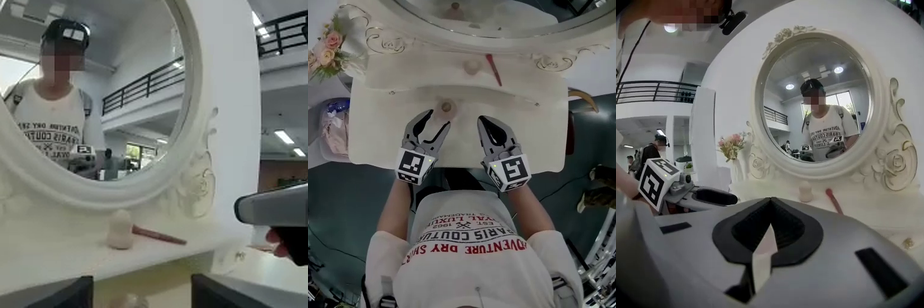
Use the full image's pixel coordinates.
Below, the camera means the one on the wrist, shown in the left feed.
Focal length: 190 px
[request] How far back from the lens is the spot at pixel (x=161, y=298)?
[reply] The camera is 10.5 in from the spot at pixel (x=161, y=298).
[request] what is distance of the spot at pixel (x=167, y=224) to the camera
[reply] Somewhere near 16.2 in.
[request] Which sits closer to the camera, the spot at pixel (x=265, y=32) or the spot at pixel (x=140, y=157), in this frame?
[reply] Going with the spot at pixel (x=140, y=157).
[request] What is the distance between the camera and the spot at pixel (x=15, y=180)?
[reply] It's about 9.0 in away.
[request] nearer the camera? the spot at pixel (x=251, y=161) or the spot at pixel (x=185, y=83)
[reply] The closer one is the spot at pixel (x=185, y=83).
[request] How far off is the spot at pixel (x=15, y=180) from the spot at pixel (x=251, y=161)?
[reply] Approximately 33.4 in.
